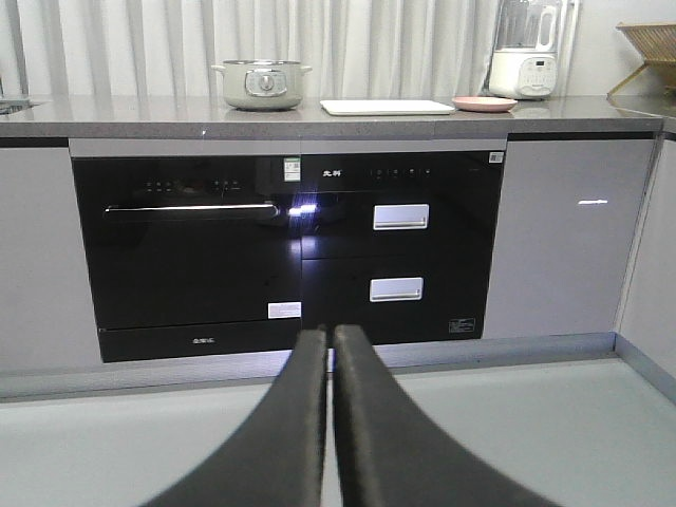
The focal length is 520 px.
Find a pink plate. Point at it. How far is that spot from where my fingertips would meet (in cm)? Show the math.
Where the fingertips would meet: pixel (326, 361), depth ≈ 12.0 cm
Pink plate: pixel (484, 102), depth ≈ 161.9 cm
Forward = object depth − fingertip depth = 161.9 − 12.0 = 149.9 cm
Right of the fingertips ≈ 49.0 cm
Down from the fingertips ≈ -42.8 cm
Total distance = √(forward² + right² + down²) = √(149.9² + 49.0² + (-42.8)²) = 163.4 cm
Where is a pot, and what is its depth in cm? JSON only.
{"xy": [262, 85], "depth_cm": 148.3}
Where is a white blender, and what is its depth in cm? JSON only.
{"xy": [522, 64], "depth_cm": 182.1}
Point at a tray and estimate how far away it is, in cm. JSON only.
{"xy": [387, 107], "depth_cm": 163.2}
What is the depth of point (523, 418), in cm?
148.9
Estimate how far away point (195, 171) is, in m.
1.384
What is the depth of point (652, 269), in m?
1.583
